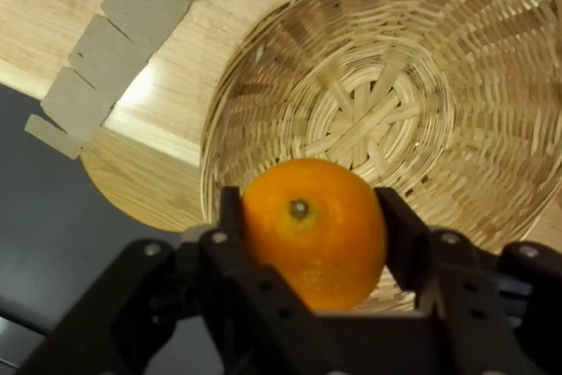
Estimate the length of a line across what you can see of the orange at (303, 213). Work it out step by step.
Real span ≈ 5.4 cm
Edges: (261, 174), (377, 282)
Span in pixels = √((377 - 261)² + (282 - 174)²) = 158 px
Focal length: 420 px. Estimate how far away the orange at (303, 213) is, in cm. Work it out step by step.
Distance = focal length × real span / span in pixels = 420 × 5.4 / 158 = 14.4 cm
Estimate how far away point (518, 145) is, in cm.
22.7
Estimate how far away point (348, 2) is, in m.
0.218
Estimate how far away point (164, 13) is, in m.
0.260
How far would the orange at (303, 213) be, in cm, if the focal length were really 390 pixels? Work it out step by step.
Distance = focal length × real span / span in pixels = 390 × 5.4 / 158 = 13.3 cm
